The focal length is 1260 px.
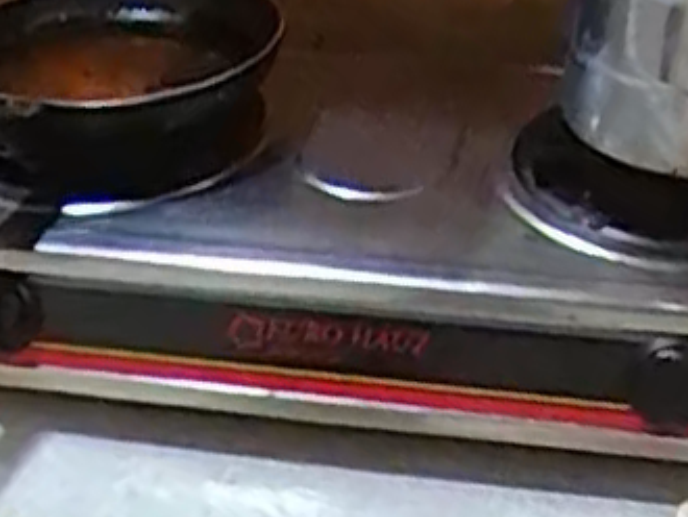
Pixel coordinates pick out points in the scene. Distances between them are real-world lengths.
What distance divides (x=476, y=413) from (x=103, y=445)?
23.6 cm

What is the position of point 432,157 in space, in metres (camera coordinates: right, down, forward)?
(0.065, -0.074, 0.918)

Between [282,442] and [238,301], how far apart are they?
0.300ft

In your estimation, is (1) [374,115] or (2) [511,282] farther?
(1) [374,115]

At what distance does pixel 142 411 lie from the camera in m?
0.80

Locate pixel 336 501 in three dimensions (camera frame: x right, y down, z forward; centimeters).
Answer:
(-0.4, 14.5, 74.9)

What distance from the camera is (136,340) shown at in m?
0.79

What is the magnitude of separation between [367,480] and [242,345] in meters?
0.11

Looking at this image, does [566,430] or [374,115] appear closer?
[566,430]

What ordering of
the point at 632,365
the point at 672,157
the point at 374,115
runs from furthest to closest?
the point at 374,115 > the point at 672,157 > the point at 632,365

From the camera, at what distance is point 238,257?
79.5cm

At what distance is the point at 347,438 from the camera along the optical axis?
76.6 cm

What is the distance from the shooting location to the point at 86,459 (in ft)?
2.58

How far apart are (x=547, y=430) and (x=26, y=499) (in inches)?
12.33

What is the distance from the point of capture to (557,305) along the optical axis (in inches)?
29.32

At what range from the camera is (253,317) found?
0.76 meters

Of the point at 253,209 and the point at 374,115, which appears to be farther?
the point at 374,115

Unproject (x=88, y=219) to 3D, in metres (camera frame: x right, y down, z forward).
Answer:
(-0.167, -0.025, 0.827)

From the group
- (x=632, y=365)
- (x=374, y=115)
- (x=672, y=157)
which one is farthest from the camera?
(x=374, y=115)

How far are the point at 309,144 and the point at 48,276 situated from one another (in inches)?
11.51

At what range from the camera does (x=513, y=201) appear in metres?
0.82

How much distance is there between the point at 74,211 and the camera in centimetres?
83.6

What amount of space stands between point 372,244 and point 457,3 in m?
0.32
